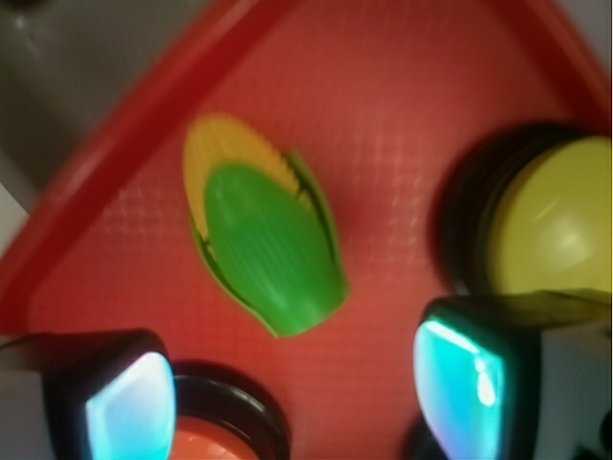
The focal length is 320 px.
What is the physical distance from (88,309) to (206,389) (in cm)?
6.7

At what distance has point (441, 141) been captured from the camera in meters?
0.12

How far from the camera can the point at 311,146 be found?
126 mm

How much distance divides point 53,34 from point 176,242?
12.4cm

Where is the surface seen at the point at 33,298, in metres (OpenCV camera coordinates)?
(-0.124, 0.031, 0.142)

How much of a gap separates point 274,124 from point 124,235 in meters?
0.08

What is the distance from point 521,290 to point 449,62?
89 mm

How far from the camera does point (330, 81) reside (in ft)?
0.40

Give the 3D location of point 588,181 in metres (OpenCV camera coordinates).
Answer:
(0.095, -0.017, 0.092)

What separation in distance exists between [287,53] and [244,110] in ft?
0.09

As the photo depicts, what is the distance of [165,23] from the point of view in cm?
13.5

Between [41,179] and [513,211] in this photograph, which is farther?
[41,179]

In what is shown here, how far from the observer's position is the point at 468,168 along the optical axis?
12.0 cm

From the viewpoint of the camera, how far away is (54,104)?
14.5 cm

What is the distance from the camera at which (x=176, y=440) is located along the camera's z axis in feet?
0.37

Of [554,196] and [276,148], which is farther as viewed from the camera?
[276,148]

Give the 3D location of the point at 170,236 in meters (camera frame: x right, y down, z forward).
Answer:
(-0.051, 0.001, 0.134)

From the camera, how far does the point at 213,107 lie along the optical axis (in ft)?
0.41

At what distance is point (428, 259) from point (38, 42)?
0.701 feet

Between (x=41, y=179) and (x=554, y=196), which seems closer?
(x=554, y=196)

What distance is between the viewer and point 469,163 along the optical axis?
0.12 metres
